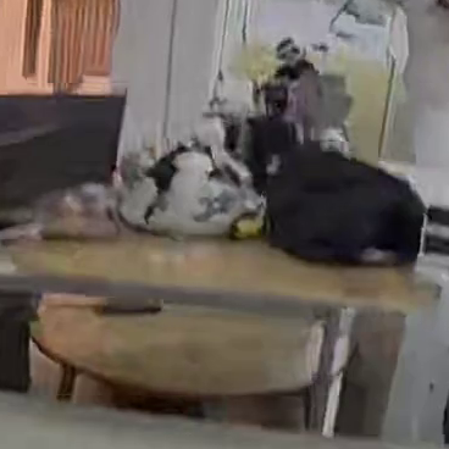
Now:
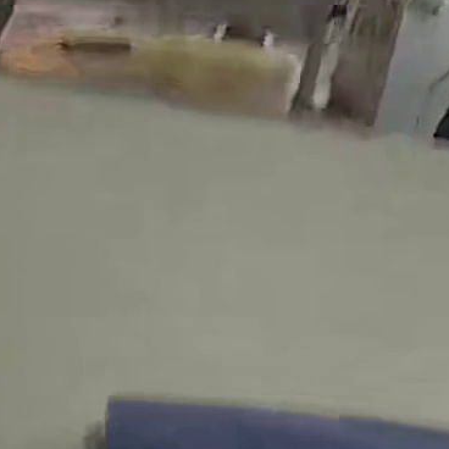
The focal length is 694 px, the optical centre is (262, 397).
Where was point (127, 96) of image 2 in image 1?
[165, 435]
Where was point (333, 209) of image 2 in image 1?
out of view
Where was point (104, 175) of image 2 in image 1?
out of view
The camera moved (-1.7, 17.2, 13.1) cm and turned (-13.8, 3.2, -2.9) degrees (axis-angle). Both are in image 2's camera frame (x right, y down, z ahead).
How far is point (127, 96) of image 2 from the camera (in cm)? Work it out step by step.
Match in image 1: (165, 435)
Lens distortion: too large to triangulate
Depth ≈ 73.6 cm
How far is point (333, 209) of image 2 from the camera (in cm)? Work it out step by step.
Match in image 1: out of view, so can't triangulate
Depth ≈ 55.3 cm
